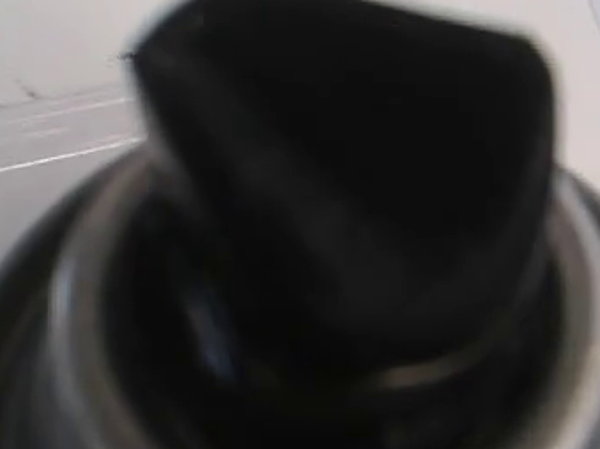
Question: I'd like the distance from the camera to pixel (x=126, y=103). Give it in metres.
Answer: 0.259 metres

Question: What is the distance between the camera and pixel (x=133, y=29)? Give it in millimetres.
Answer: 275 millimetres

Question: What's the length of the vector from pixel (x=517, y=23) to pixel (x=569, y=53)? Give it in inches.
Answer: 0.8 inches

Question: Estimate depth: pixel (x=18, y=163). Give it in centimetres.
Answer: 24.8 centimetres

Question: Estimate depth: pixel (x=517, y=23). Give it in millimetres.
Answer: 277 millimetres

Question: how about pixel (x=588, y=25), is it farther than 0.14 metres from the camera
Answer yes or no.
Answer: Yes

